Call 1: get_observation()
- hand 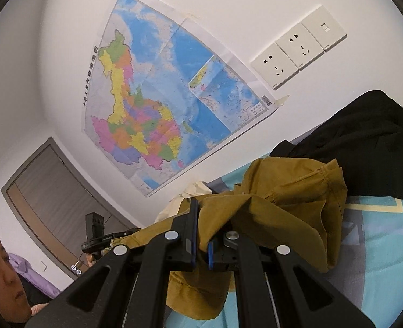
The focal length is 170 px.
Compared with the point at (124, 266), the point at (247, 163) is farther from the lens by 18.8 inches.
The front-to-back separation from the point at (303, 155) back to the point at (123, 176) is 26.8 inches.
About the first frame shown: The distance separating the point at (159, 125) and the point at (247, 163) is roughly 13.2 inches.
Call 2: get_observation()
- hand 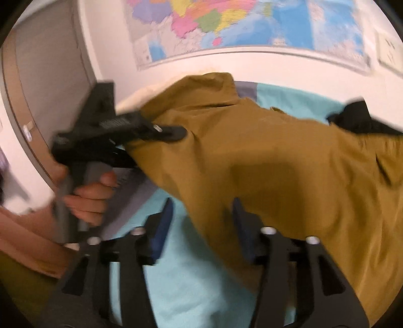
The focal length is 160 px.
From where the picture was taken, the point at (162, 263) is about 6.4 inches away.
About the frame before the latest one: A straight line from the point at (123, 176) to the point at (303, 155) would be 39.9 inches long.
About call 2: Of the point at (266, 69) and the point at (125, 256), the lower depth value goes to the point at (125, 256).
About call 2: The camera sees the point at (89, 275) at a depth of 1.7 inches.
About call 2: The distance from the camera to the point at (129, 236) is 2.8 inches.
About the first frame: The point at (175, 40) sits 13.7 inches from the camera.
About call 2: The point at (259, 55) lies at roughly 12.5 inches from the camera.
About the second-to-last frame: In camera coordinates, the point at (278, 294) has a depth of 1.9 inches.
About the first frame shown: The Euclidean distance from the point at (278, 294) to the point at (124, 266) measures 2.7 inches.
